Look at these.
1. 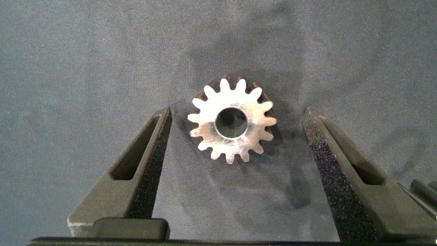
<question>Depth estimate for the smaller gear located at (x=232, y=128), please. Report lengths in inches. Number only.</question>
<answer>4.6</answer>
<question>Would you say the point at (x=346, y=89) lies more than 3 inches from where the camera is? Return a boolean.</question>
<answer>True</answer>
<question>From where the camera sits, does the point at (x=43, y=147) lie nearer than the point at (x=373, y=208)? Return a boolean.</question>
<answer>False</answer>
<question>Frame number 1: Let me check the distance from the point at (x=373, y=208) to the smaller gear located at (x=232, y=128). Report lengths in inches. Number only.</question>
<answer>2.7</answer>
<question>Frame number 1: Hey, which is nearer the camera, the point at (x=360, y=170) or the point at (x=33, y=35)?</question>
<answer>point at (x=360, y=170)</answer>
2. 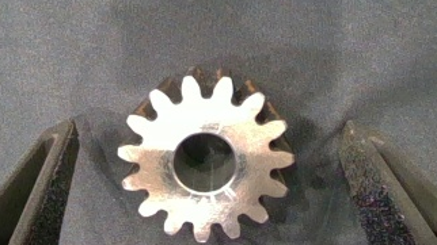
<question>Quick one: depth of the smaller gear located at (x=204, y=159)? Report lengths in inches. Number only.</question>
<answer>4.5</answer>
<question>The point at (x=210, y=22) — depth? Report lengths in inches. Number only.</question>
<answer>4.5</answer>
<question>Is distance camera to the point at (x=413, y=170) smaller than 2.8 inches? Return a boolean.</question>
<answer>False</answer>
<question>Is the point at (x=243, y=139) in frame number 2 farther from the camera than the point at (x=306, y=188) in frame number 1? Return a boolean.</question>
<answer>False</answer>
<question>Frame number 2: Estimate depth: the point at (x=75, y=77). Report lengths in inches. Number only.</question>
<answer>4.6</answer>
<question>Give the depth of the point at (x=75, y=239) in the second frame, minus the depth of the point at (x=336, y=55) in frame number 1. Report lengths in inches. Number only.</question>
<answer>0.8</answer>
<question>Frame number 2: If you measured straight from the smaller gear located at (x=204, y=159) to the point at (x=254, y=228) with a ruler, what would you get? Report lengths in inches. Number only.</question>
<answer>1.1</answer>
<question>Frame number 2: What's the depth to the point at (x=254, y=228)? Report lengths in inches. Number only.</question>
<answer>5.1</answer>
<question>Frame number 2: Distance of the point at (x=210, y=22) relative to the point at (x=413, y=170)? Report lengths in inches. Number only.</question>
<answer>2.3</answer>
